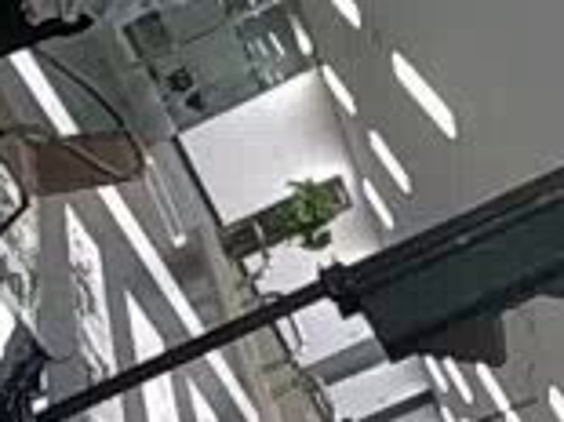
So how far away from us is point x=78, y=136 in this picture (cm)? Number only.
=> 261
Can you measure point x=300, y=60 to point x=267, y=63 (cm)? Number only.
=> 31
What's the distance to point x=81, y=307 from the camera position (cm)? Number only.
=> 385
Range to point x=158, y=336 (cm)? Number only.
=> 514
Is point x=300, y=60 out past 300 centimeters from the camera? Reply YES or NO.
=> YES
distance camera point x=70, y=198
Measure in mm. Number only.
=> 4651
